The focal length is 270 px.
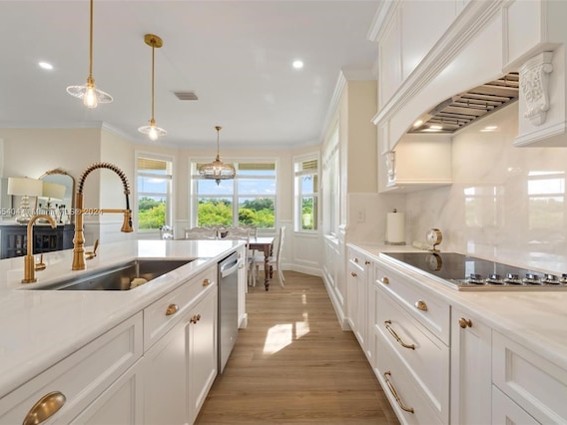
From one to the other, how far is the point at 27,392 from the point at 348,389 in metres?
1.84

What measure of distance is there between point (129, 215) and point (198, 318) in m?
0.64

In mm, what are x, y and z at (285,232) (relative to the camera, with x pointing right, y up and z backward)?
(70, -451, -5877)

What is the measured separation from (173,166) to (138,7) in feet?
13.6

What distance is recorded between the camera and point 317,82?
3.11m

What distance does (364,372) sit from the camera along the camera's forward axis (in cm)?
199

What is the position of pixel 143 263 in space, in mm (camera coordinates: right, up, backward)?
(-869, -321, -1705)

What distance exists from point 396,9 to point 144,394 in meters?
2.56

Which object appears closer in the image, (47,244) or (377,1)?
(377,1)

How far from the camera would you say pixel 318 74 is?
9.62ft

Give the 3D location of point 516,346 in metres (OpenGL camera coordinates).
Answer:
(0.57, -0.33, -0.63)

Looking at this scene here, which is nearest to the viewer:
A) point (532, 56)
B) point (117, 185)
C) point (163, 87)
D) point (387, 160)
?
point (532, 56)

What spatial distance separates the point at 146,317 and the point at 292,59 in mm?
2640

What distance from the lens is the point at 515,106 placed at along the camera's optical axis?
4.38 feet

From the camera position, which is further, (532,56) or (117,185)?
(117,185)

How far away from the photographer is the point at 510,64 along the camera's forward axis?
85cm

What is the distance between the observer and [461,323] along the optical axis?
2.74 ft

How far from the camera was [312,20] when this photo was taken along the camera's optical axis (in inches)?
84.3

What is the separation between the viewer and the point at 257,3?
1986 mm

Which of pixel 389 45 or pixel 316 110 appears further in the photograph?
pixel 316 110

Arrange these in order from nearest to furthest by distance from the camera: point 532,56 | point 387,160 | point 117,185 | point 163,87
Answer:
point 532,56
point 387,160
point 163,87
point 117,185

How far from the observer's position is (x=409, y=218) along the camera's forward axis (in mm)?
2496

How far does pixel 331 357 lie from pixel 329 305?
1.25m
